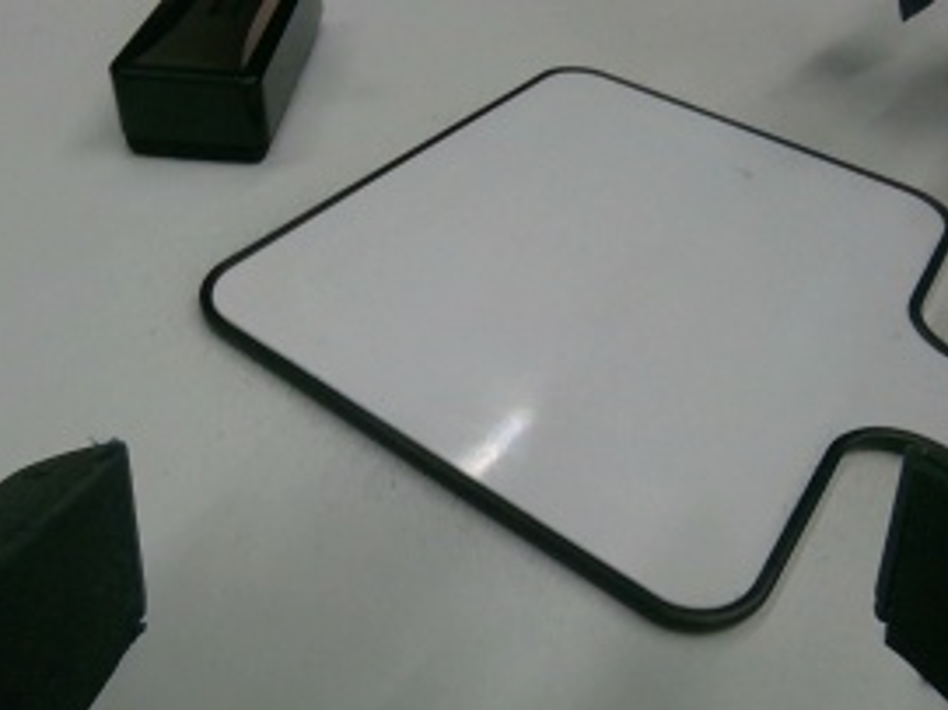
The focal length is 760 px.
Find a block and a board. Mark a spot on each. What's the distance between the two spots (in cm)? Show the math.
Block: at (215, 68), depth: about 24.1 cm
Board: at (575, 278), depth: about 22.1 cm
Gap across the image: about 13.2 cm
Depth gap = 24.1 - 22.1 = 2.0 cm
Distance = sqrt(gap across the image^2 + depth gap^2) = sqrt(13.2^2 + 2.0^2) = 13.4 cm
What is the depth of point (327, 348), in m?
0.197
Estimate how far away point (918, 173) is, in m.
0.282
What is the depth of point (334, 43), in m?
0.325
